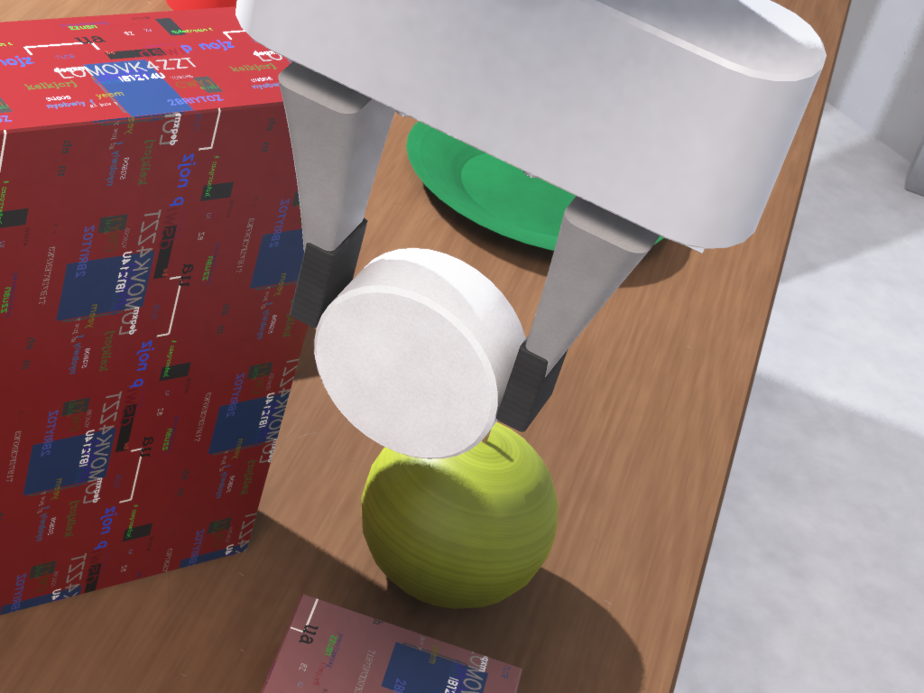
| distance from the cylinder at (419, 353) to the surface at (56, 256) | 173 millimetres |
| the surface at (790, 483) to the surface at (253, 522) straight line | 1772 millimetres |
| the surface at (398, 475) → the surface at (773, 560) length | 1638 millimetres |
| distance camera to the cylinder at (419, 353) | 518 millimetres |
